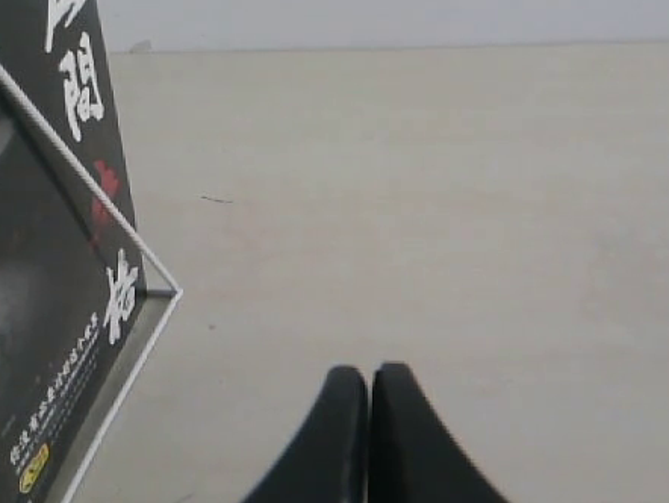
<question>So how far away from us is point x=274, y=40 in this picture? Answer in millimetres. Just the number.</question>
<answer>672</answer>
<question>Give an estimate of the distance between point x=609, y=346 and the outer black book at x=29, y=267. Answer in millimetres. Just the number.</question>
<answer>259</answer>
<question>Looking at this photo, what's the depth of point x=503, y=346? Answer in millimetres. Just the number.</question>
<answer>362</answer>
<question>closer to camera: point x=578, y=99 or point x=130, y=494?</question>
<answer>point x=130, y=494</answer>
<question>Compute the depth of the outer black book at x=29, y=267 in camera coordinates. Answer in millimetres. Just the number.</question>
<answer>284</answer>
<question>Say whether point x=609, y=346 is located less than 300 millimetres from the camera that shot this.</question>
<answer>No</answer>
